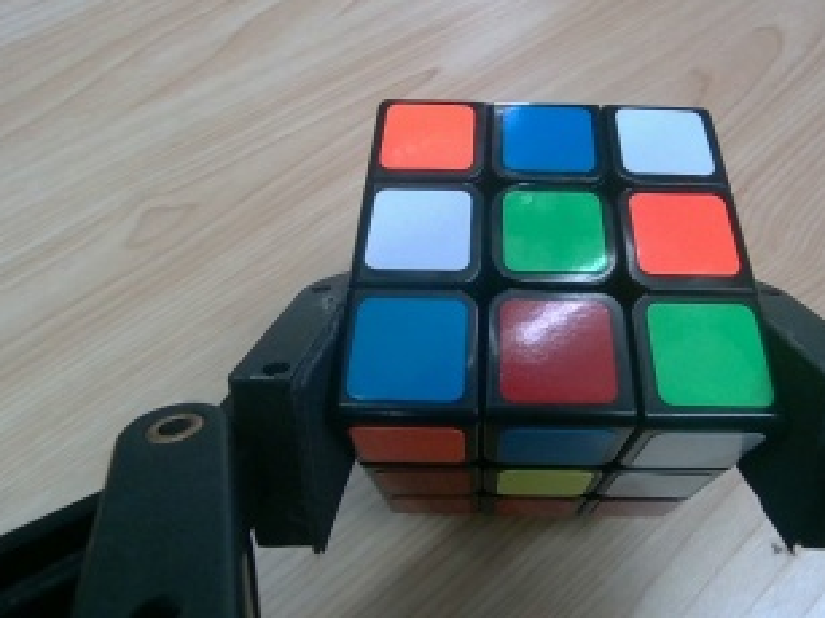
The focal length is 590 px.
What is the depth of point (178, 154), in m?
0.181
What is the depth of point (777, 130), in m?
0.194
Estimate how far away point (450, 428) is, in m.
0.076
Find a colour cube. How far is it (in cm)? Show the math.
Pixel: (557, 380)
Edge pixels: (349, 305), (758, 315)
Span in pixels = sqrt((758 - 349)^2 + (315 - 305)^2) = 409 px
True span: about 5.8 cm
Distance = focal length * true span / span in pixels = 590 * 5.8 / 409 = 8.4 cm
